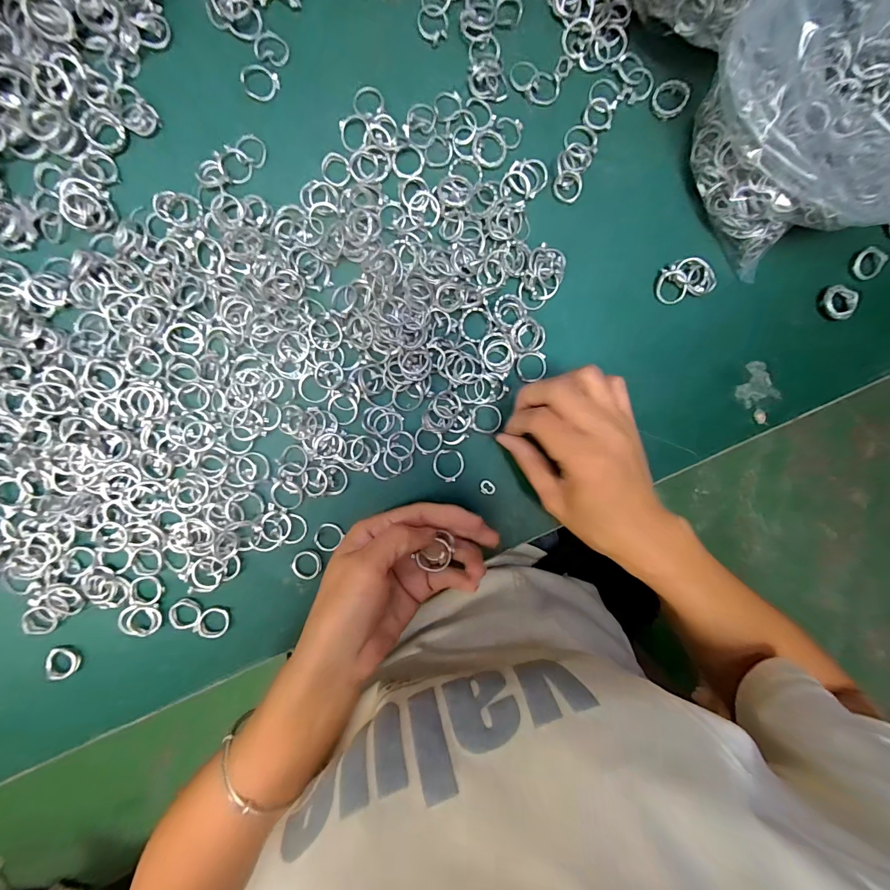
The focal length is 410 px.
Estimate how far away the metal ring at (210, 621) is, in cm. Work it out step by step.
Opposite edges: (197, 623), (230, 622)
Real size ≈ 2.3 cm
Size in pixels = √((230 − 197)² + (623 − 622)²) = 33 px
Distance from the camera = focal length × real size ÷ size in pixels = 410 × 2.3 ÷ 33 = 28.6 cm
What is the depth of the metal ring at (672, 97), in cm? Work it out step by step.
Opposite edges: (670, 79), (670, 119)
Real size ≈ 2.8 cm
Size in pixels = 119 − 79 = 40 px
Distance from the camera = focal length × real size ÷ size in pixels = 410 × 2.8 ÷ 40 = 28.7 cm
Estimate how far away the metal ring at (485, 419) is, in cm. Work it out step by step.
Opposite edges: (471, 419), (502, 419)
Real size ≈ 2.2 cm
Size in pixels = 502 − 471 = 31 px
Distance from the camera = focal length × real size ÷ size in pixels = 410 × 2.2 ÷ 31 = 29.1 cm
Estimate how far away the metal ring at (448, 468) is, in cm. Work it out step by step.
Opposite edges: (449, 449), (449, 482)
Real size ≈ 2.4 cm
Size in pixels = 482 − 449 = 33 px
Distance from the camera = focal length × real size ÷ size in pixels = 410 × 2.4 ÷ 33 = 29.8 cm
